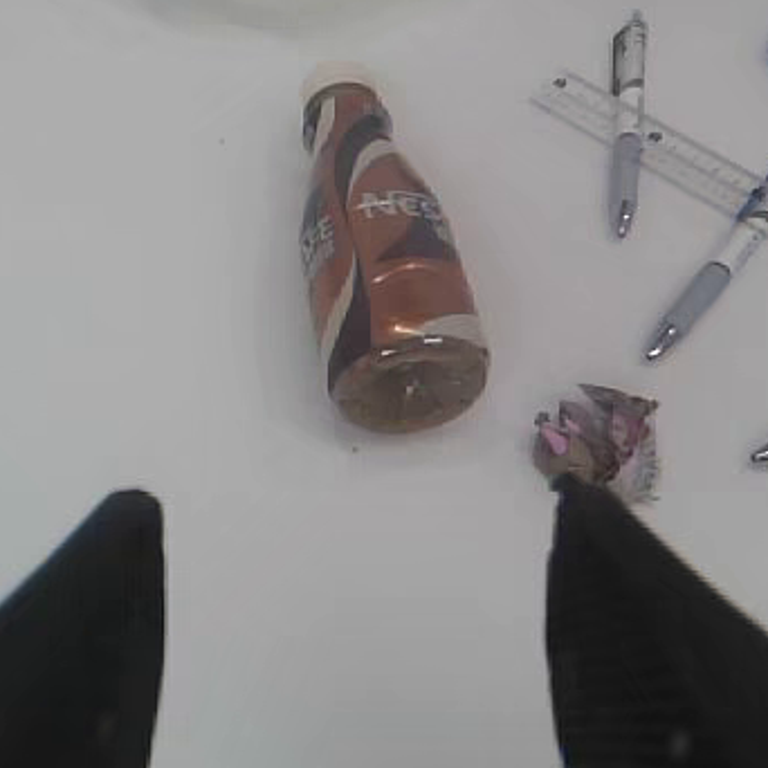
### What's the lateral misalignment of the bottle at (380, 259) relative to the jaws?
Right by 1.1 cm.

### What's the lateral misalignment of the crumpled paper at (598, 439) relative to the jaws?
Right by 8.6 cm.

### How far must the jaws travel forward to reach the level of the crumpled paper at (598, 439)?
23.4 cm.

### Please estimate how far the bottle at (380, 259) lies ahead of the gripper tips along its pointing axis.
25.3 cm.

